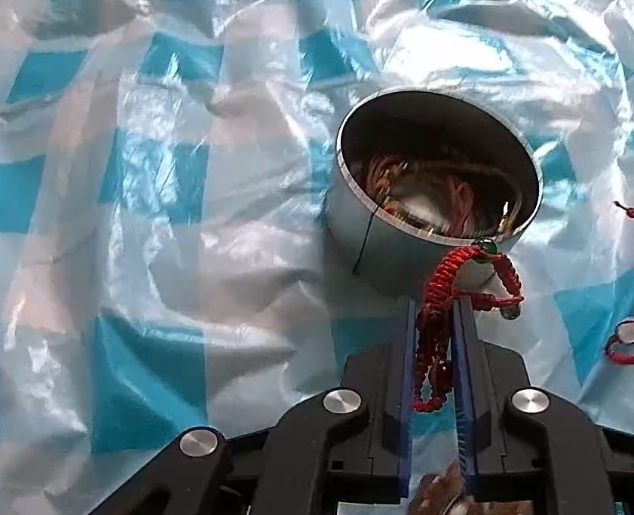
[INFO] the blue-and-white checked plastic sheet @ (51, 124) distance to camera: 25.3cm.
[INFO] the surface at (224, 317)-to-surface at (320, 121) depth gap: 7.0cm.
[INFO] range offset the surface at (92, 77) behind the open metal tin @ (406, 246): 8.6cm.
